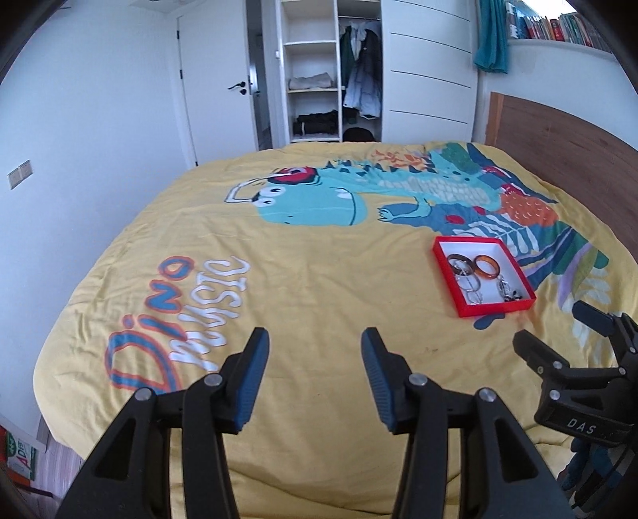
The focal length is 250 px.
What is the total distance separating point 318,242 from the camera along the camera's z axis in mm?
574

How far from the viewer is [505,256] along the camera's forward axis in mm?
478

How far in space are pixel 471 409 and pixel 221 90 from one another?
2272 millimetres

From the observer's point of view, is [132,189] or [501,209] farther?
[132,189]

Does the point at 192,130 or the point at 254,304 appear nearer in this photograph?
the point at 254,304

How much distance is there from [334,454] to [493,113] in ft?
6.131

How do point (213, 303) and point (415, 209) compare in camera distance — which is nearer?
point (213, 303)

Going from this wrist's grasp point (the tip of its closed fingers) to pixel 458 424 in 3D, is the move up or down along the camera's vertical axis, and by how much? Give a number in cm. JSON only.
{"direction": "down", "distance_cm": 2.1}

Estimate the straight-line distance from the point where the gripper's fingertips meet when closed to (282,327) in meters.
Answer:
0.292

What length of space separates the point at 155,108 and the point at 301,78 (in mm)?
1310

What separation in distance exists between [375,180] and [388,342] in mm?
651

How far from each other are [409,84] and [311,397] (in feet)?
5.903

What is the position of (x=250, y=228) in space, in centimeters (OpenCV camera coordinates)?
(-17.5, -10.8, 63.4)

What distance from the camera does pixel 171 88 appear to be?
5.167 feet

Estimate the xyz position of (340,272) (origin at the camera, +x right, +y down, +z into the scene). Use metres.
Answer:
(0.051, 0.007, 0.501)

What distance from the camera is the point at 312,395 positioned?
312 mm

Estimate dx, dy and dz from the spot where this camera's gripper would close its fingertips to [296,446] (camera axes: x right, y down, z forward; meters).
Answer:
(-0.025, 0.192, 0.124)

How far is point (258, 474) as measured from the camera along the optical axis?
22.2 centimetres

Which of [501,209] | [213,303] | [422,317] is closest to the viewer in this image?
[422,317]

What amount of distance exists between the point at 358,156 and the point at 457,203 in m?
0.550

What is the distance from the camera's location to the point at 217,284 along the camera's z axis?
0.483 m

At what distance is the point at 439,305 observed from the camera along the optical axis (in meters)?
0.422

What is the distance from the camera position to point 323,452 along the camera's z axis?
247 mm

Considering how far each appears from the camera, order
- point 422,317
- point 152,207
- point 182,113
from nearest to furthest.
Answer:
1. point 422,317
2. point 152,207
3. point 182,113

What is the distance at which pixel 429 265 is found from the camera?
49.9 cm

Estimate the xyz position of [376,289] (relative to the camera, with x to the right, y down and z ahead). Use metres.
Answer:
(0.118, 0.039, 0.466)

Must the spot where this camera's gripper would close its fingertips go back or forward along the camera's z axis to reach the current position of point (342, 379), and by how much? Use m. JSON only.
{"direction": "forward", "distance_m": 0.200}
